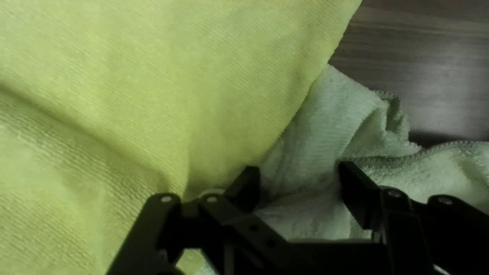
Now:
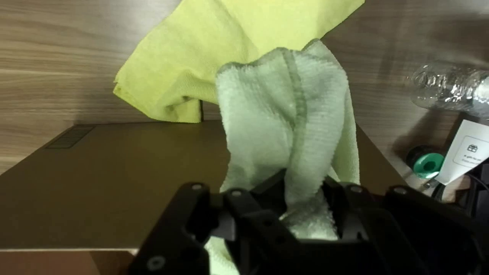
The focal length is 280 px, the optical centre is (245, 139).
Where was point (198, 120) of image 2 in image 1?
out of view
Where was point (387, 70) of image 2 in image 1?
out of view
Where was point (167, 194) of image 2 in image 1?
out of view
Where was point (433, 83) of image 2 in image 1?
out of view
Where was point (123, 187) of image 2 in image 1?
out of view
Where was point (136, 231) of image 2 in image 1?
out of view
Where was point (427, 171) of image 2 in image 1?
out of view
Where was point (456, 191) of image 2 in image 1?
out of view
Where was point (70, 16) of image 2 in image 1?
out of view
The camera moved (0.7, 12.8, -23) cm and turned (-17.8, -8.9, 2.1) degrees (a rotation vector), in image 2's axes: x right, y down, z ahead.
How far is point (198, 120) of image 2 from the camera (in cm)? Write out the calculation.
Match in image 1: out of view, so can't triangulate
Estimated depth ≈ 46.0 cm
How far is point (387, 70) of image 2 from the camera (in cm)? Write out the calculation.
Match in image 1: out of view, so can't triangulate
Estimated depth ≈ 41.8 cm
